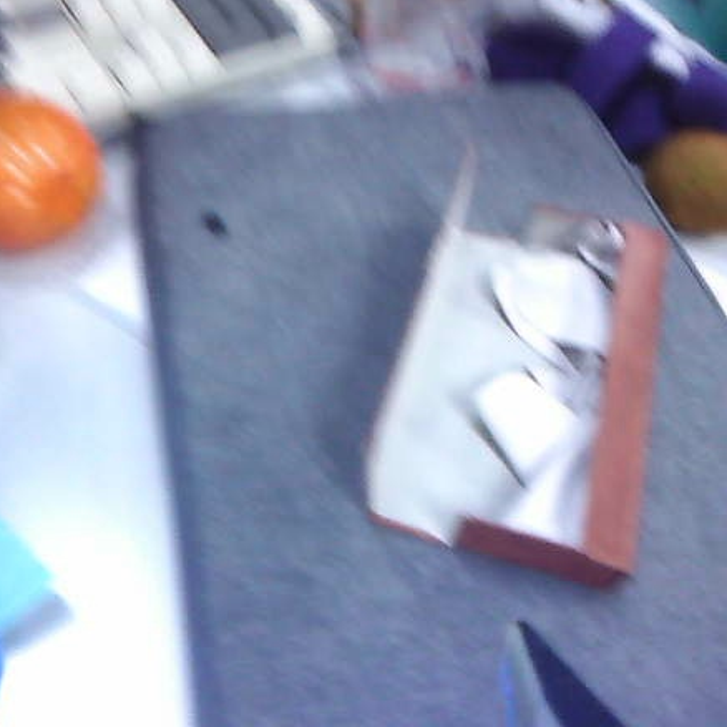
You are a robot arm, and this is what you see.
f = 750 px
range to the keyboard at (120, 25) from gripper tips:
43.0cm
